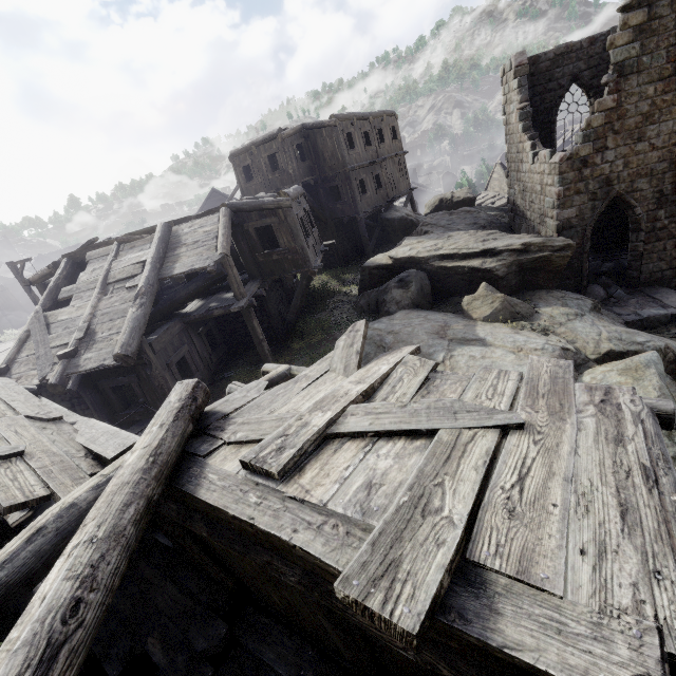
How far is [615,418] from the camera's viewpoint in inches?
117

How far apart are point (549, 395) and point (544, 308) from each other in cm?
944

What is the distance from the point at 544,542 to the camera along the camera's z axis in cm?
197

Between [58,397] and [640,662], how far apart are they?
44.9ft

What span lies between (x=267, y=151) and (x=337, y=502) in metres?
22.0

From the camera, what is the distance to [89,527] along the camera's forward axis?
246 cm

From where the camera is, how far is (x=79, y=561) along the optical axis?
2.25m

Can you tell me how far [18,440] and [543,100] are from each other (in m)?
21.9

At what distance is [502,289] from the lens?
42.4 ft

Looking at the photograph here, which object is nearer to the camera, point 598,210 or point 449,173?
point 598,210

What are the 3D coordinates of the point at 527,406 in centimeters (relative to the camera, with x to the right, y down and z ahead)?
(186, 67, 332)

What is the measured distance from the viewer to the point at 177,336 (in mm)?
11742

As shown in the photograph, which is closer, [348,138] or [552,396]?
[552,396]

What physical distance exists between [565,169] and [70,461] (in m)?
16.2

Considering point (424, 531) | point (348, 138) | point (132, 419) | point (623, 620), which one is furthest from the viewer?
point (348, 138)

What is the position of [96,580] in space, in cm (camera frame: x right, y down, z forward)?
(-158, 159, 221)

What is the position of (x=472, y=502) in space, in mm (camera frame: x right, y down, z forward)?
(895, 1091, 2246)

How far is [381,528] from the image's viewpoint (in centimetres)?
214

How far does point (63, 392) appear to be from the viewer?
9.66 metres

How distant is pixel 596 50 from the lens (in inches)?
586

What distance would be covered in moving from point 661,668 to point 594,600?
284 mm

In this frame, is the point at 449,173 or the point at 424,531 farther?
the point at 449,173

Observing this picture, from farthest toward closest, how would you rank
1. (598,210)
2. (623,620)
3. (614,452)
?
1. (598,210)
2. (614,452)
3. (623,620)
